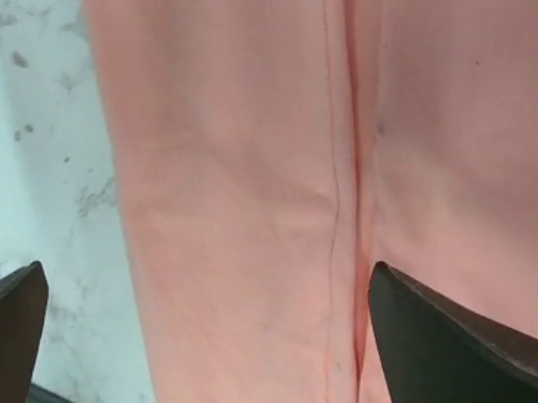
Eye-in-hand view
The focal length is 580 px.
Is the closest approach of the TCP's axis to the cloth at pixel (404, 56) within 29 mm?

no

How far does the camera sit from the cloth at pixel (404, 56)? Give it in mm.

169 mm

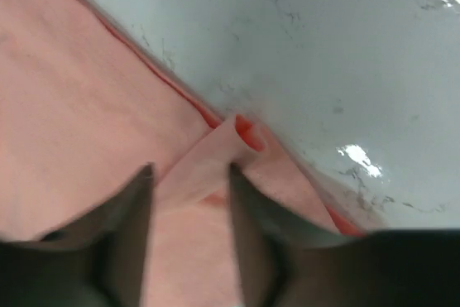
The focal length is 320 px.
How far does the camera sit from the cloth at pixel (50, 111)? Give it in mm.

218 mm

